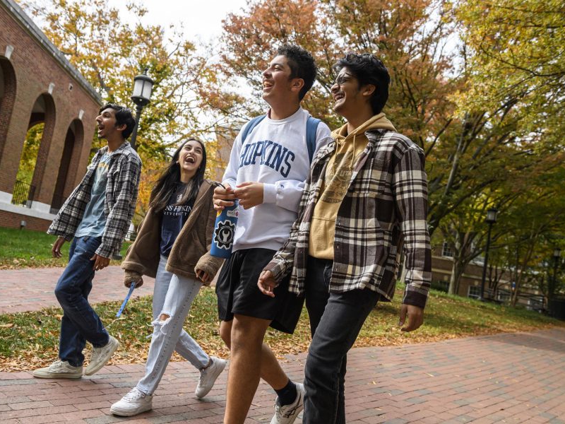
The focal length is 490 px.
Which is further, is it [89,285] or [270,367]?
[89,285]

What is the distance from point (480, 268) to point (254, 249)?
45.2 m

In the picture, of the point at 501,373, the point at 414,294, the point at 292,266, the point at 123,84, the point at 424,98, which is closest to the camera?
the point at 414,294

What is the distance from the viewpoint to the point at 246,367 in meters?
2.66

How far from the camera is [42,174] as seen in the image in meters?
21.4

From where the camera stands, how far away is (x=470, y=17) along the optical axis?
9.31 m

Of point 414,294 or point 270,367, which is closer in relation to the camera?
point 414,294

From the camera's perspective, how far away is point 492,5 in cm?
882

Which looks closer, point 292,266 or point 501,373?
point 292,266

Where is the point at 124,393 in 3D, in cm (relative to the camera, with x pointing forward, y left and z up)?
(367, 118, -137)

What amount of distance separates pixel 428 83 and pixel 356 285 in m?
10.6

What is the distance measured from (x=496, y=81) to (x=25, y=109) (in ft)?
54.8

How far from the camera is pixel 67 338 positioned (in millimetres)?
3811

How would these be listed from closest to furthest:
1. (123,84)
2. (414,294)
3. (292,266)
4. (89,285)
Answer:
(414,294)
(292,266)
(89,285)
(123,84)

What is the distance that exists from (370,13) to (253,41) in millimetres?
3024

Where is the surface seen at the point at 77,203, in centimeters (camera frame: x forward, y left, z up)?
(408, 171, 7)

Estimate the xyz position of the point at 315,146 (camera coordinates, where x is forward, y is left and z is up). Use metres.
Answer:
(2.88, -0.19, 0.39)

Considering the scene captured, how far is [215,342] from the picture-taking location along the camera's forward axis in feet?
20.3

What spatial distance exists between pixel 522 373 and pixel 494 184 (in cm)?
915

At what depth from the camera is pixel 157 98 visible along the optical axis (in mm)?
25665

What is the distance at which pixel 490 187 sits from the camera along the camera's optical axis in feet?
54.0

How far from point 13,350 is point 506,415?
4.74m

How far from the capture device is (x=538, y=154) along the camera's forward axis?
44.1ft
